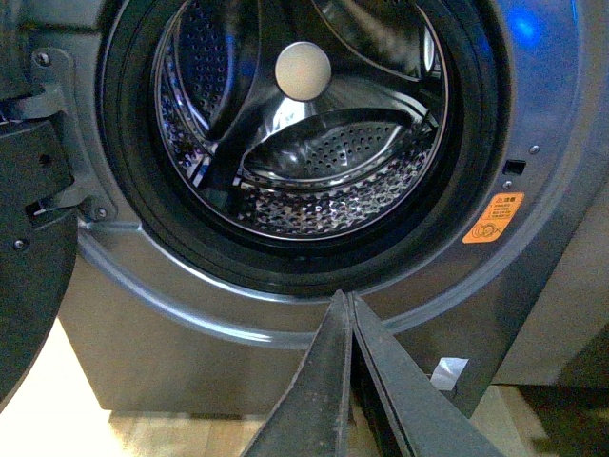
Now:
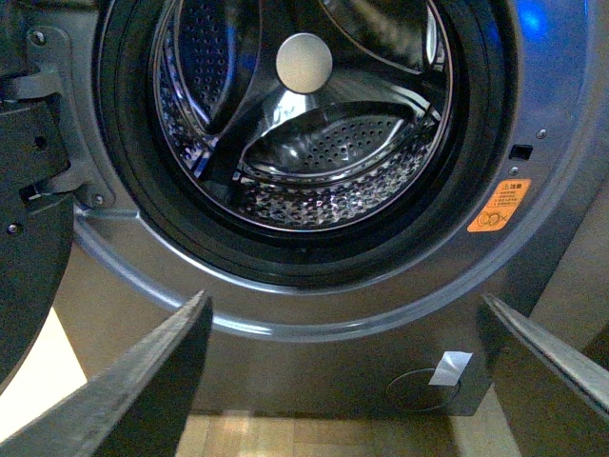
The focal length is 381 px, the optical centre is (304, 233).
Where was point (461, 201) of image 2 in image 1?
[457, 212]
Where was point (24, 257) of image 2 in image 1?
[29, 271]
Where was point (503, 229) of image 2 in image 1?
[498, 241]
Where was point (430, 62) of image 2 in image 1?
[428, 69]
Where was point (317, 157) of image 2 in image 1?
[316, 162]
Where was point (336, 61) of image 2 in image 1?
[335, 68]
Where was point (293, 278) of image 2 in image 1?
[293, 287]
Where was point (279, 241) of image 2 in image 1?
[279, 250]
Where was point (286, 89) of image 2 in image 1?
[285, 97]
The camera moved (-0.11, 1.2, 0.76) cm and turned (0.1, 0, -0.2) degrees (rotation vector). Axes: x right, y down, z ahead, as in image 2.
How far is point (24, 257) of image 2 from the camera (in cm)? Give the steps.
Match in image 1: (29, 271)
Lens distortion: small
Without the rotation = (29, 271) rotated by (-0.1, 0, 0.2) degrees = (29, 271)
Parallax in y = 271 - 257 = 14 px
Pixels from centre = 271 - 233 = 38 px
Depth = (focal length · move down - pixels from centre · move ahead) / parallax = (381 · 1.2 - 38 · 0.76) / 14 = (457.2 - 28.88) / 14 = 428.32 / 14 = 30.6 cm
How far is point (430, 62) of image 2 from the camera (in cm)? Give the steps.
Match in image 1: (428, 69)
Lens distortion: small
Without the rotation = (428, 69) rotated by (-0.1, 0, 0.2) degrees = (428, 70)
Parallax in y = 70 - 62 = 8 px, too small to triangulate
Depth by eye ≈ 72.2 cm
